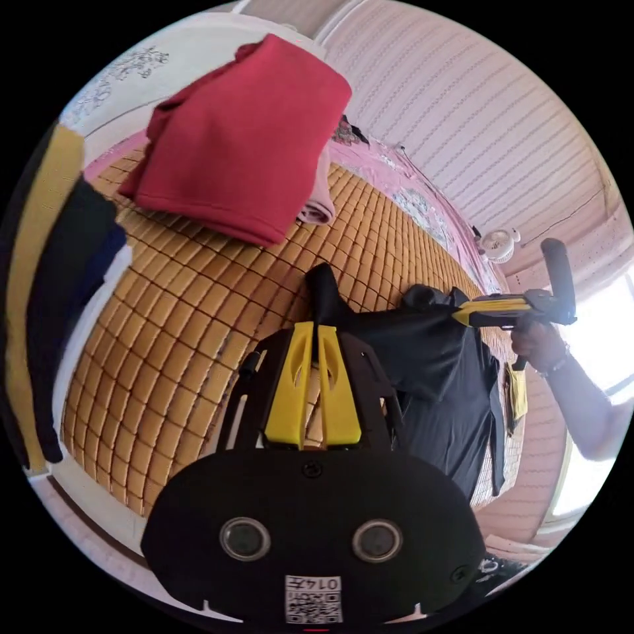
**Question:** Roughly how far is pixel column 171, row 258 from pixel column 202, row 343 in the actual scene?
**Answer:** about 124 mm

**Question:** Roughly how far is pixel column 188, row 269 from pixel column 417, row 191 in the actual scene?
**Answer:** about 1070 mm

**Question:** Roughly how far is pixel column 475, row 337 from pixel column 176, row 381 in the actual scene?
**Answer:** about 729 mm

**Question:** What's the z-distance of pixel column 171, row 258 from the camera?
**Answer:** about 188 mm

